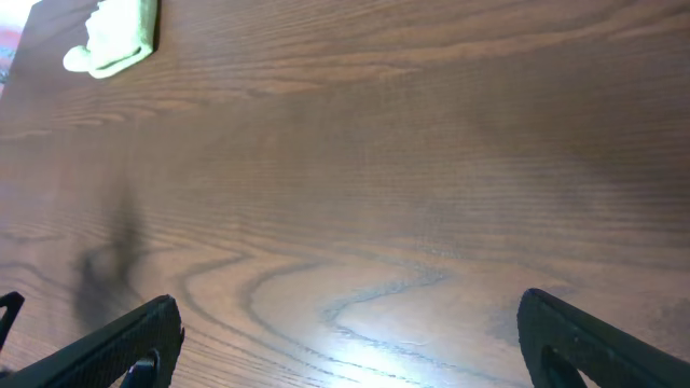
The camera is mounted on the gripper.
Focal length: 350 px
Measured from the camera, the green cloth near (x=113, y=37) is 52.7 cm away.
Out of the surface at (x=373, y=182) and the surface at (x=615, y=120), the one further from the camera is the surface at (x=373, y=182).
In this photo, of the surface at (x=157, y=170) and the surface at (x=231, y=286), the more distant one is the surface at (x=157, y=170).
Out of the surface at (x=147, y=124) and the surface at (x=537, y=63), closest to the camera is the surface at (x=537, y=63).
Taking depth into account, the surface at (x=373, y=182) and the green cloth near (x=113, y=37) are 48.8 cm apart.
Along the camera's viewing axis, the surface at (x=648, y=209) is 22.2 cm out.
distance from the surface at (x=537, y=63) to the surface at (x=648, y=209) is roughly 13.2 cm
A straight line from the surface at (x=147, y=124) to the surface at (x=615, y=120) would be 53.3 cm long.
